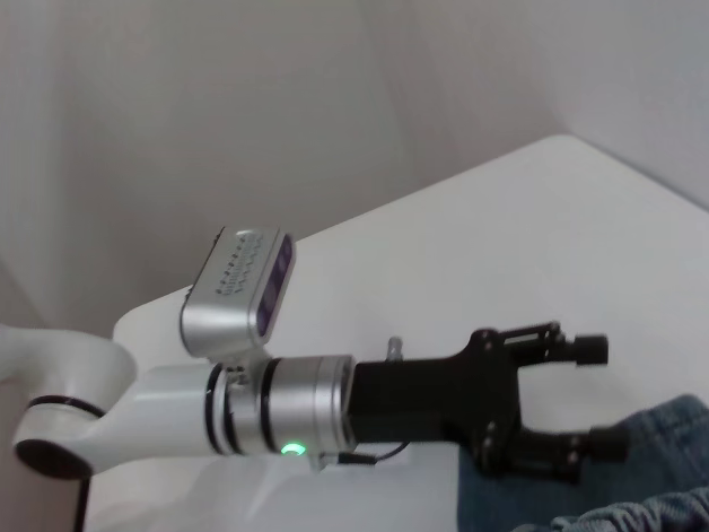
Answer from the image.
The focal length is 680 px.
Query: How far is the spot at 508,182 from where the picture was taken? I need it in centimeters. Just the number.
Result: 77.6
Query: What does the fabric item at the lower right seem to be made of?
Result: Blue denim
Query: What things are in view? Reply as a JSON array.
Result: ["robot arm", "black gripper", "silver camera", "white table", "blue denim garment", "wall"]
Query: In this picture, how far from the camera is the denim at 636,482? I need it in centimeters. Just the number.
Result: 41.7
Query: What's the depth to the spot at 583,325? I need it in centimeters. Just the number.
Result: 54.9
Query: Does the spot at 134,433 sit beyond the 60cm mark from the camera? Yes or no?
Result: no
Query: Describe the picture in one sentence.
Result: A white and silver robot arm with a black two-fingered gripper and a mounted camera reaches over a white table, with a piece of blue denim clothing at the lower right.
